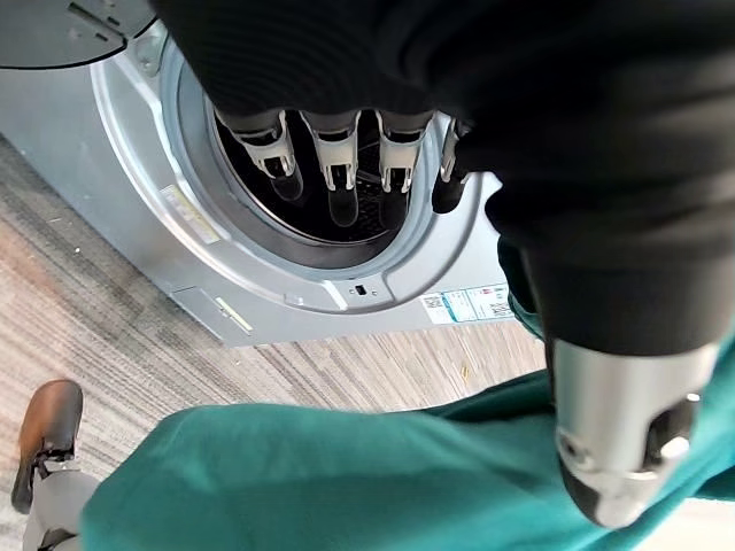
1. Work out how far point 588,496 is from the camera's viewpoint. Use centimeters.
9.5 centimeters
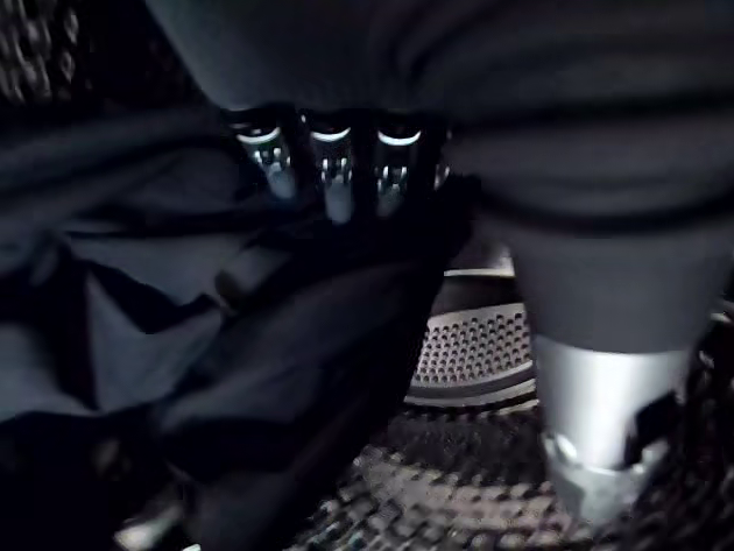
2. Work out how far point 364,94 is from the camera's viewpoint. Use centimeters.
7.6 centimeters
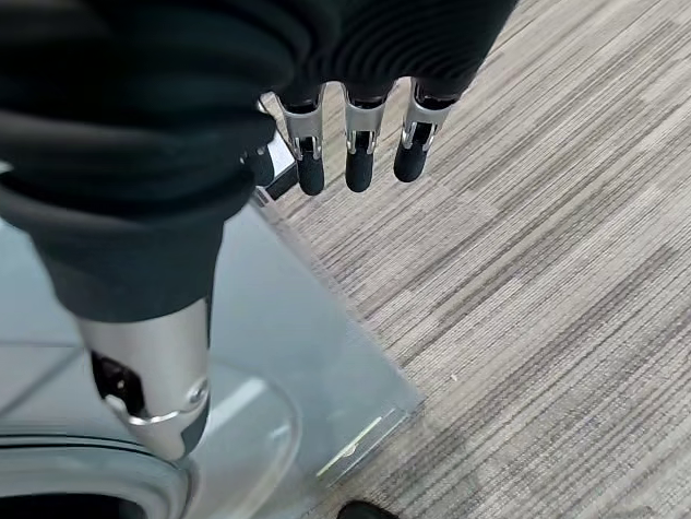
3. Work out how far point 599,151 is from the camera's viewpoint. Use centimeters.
63.0 centimeters
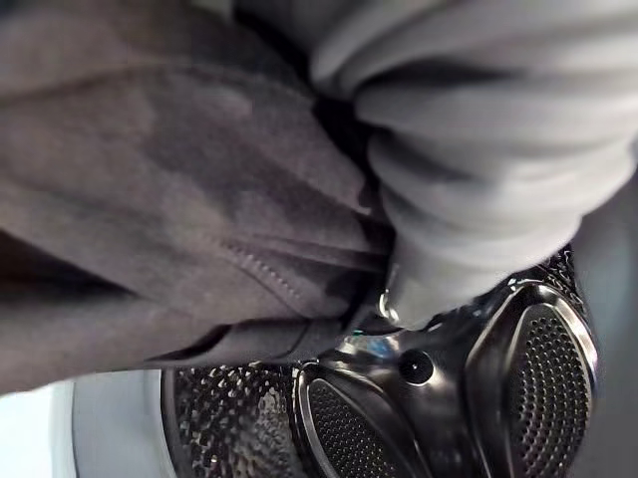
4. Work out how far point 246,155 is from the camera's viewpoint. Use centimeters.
6.6 centimeters
